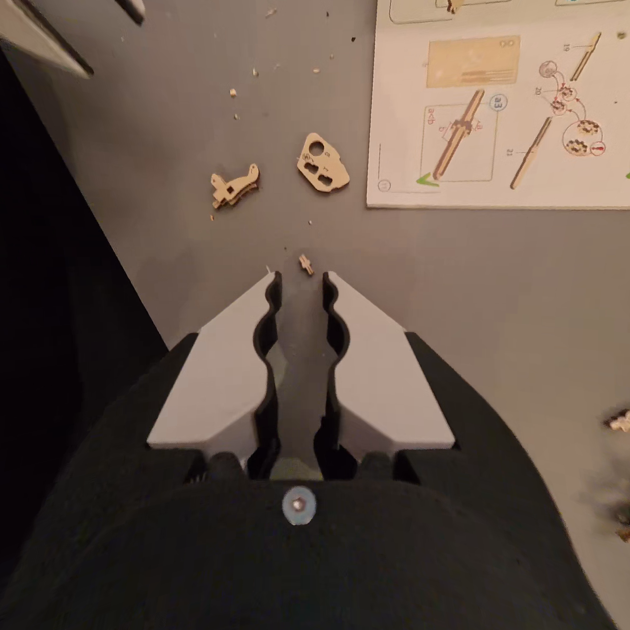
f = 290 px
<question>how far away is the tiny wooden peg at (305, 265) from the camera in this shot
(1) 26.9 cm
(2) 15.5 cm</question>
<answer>2</answer>
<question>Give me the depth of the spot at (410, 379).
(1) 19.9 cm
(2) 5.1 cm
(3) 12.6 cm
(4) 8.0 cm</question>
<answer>4</answer>
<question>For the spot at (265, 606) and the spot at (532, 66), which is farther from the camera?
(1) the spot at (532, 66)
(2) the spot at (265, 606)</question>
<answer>1</answer>
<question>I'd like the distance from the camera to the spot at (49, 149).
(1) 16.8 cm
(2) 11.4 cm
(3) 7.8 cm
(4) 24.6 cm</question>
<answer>1</answer>
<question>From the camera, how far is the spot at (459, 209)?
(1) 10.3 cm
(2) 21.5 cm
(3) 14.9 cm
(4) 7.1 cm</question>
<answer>3</answer>
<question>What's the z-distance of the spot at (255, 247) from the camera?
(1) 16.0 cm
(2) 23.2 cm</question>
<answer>1</answer>
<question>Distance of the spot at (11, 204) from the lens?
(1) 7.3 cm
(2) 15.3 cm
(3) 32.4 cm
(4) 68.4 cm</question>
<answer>2</answer>
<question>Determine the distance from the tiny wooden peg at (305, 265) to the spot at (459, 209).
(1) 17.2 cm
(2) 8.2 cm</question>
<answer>2</answer>
